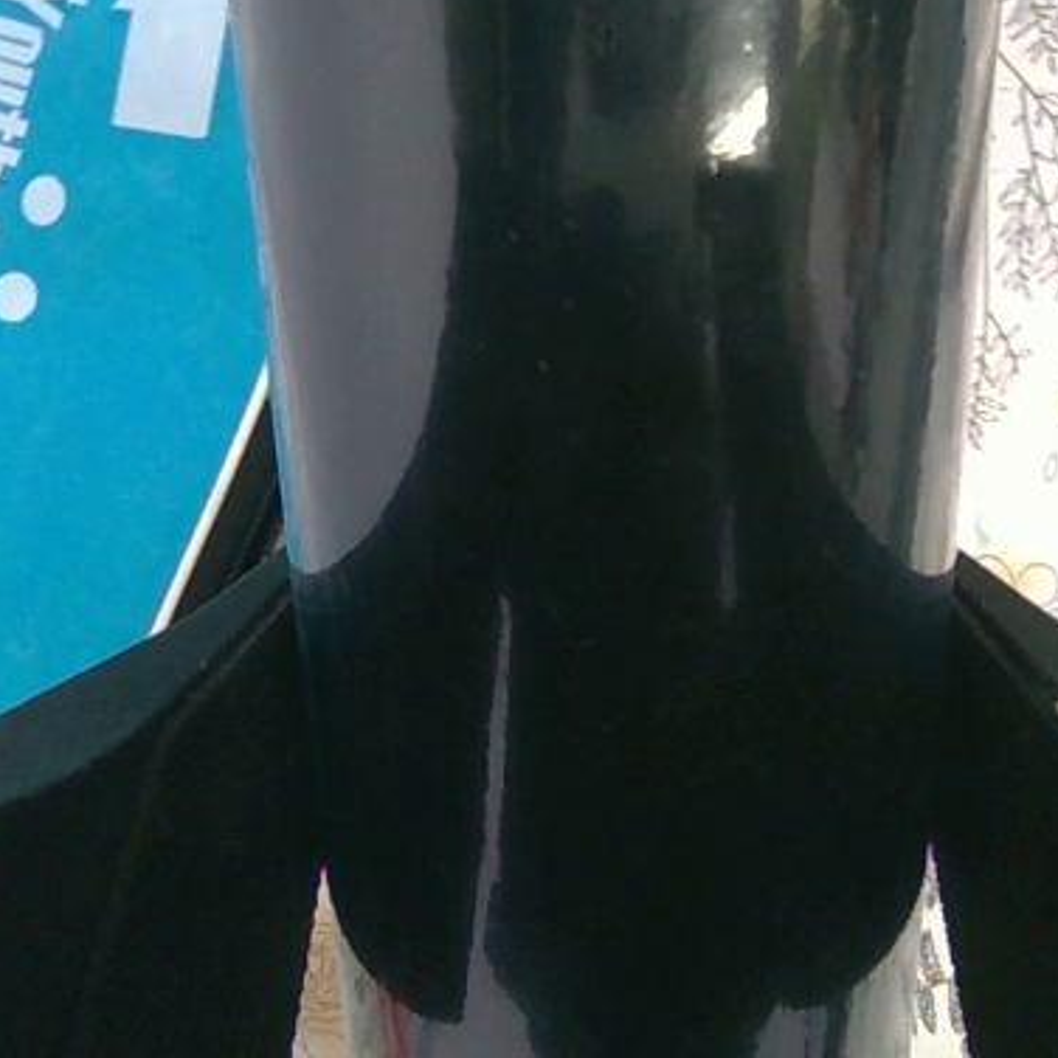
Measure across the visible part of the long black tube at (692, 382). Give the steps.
Real size ≈ 5.6 cm
Opposite edges: (277, 382), (960, 382)
Size in pixels = 960 - 277 = 683 px
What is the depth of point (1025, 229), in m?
0.26
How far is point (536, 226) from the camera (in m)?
0.08
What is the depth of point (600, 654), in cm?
9.1
